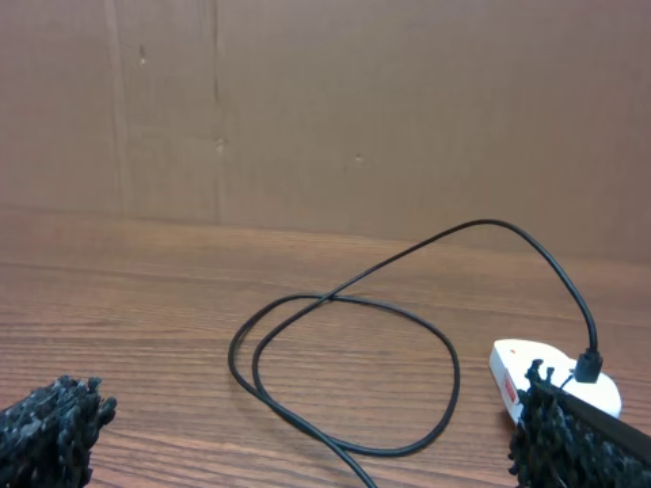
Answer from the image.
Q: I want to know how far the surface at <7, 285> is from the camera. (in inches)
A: Close to 18.2 in.
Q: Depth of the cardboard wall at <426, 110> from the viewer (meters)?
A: Depth: 0.568 m.
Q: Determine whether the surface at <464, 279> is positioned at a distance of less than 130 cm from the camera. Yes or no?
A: Yes
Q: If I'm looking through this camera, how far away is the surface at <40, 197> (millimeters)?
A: It's about 647 mm away.
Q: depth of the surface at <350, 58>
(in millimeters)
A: That's 548 mm.
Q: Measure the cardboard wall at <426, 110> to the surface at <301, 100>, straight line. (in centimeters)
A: The distance is about 16.1 cm.
